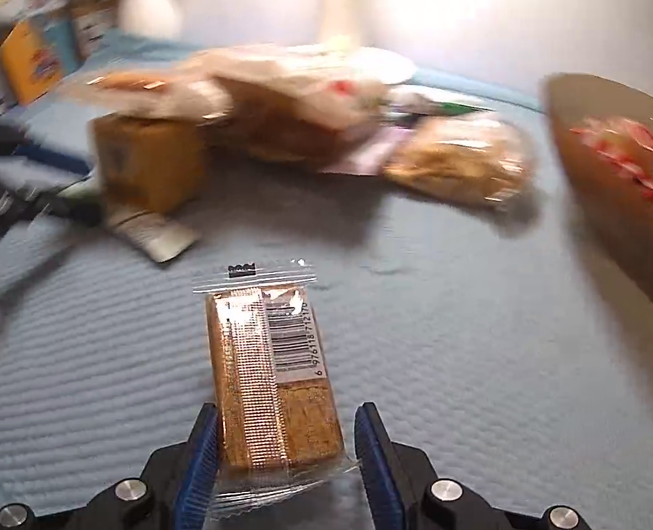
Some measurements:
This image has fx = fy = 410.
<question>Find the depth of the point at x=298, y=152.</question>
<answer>23.5 centimetres</answer>
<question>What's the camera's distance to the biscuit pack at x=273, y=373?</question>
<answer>11.9 centimetres</answer>
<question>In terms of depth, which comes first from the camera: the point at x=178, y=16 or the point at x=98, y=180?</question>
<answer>The point at x=98, y=180</answer>
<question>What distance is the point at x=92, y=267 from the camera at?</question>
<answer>19.5 centimetres</answer>
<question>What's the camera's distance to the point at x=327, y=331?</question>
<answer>16.6 centimetres</answer>
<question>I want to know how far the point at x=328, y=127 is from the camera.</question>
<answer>19.7 centimetres</answer>
